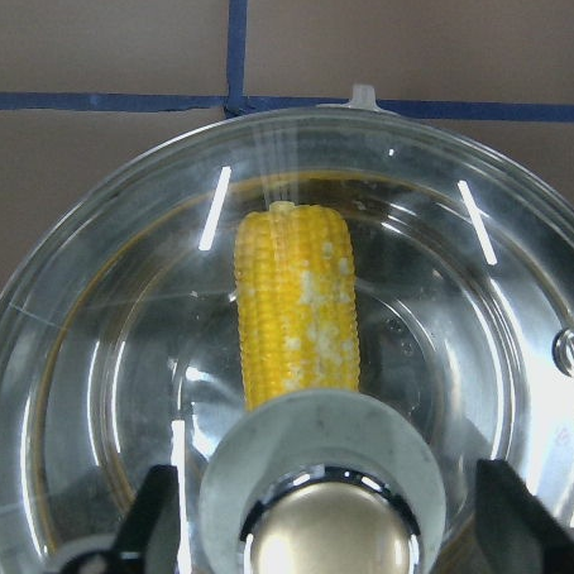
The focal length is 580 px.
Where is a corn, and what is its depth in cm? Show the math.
Location: (295, 269)
Opposite edges: (237, 307), (355, 299)
Size in the image = √((355 - 237)² + (307 - 299)²) = 118 px
Real size ≈ 5.0 cm
Depth = focal length · real size / size in the image = 580 · 5.0 / 118 = 24.6 cm
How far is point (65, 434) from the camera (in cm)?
22.7
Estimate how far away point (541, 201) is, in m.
0.20
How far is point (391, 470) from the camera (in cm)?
15.5
